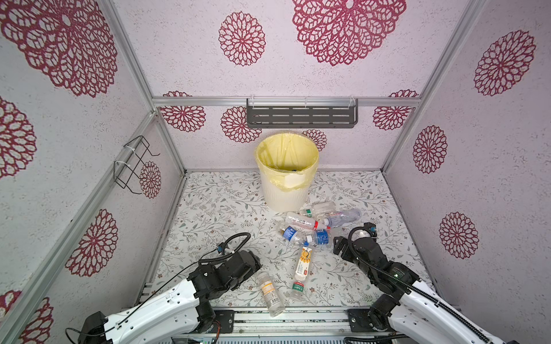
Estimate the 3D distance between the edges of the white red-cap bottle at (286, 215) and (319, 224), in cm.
15.3
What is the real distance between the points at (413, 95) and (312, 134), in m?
0.467
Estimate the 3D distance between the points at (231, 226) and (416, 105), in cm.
100.6
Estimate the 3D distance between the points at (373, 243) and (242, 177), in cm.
79.7
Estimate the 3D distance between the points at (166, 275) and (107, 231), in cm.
28.1
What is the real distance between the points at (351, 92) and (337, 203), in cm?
51.9
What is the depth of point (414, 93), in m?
0.944
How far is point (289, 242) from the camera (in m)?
0.941
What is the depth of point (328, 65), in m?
0.852
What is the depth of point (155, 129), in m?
1.026
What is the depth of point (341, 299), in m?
0.806
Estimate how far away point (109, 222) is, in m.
0.731
